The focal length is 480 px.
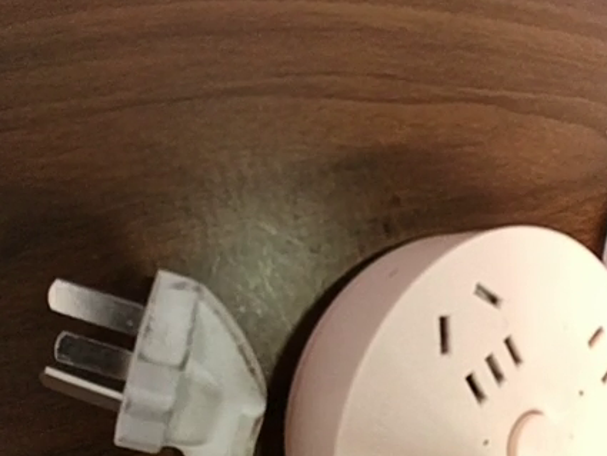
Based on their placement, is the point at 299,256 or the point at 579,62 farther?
the point at 579,62

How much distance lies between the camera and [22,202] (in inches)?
3.96

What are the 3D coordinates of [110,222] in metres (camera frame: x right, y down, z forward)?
(-0.045, -0.002, 0.106)

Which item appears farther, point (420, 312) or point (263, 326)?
point (263, 326)

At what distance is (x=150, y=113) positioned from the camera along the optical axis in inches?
4.40

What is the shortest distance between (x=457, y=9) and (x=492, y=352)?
11.1cm

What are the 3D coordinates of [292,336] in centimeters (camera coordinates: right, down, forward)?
(-0.3, 2.6, 11.4)

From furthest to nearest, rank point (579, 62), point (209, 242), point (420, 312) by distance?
point (579, 62)
point (209, 242)
point (420, 312)

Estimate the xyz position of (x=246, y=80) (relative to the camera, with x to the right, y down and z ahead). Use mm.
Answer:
(-15, -38, 119)

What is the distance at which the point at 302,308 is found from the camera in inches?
4.55

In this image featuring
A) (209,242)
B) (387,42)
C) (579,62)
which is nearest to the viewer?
(209,242)

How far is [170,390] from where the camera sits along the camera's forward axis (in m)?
0.082

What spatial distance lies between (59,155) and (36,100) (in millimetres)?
16

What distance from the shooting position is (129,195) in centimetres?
10.8

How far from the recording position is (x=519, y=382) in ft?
0.308

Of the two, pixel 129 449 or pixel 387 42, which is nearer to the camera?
pixel 129 449

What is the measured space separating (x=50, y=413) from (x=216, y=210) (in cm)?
6.2

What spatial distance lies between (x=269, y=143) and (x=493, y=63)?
0.266 ft

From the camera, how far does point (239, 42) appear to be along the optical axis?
0.120 metres

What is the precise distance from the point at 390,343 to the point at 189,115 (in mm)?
72

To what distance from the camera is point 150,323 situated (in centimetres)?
8.6

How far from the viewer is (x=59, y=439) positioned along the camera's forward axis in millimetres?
95

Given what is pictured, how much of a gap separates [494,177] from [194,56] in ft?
0.303
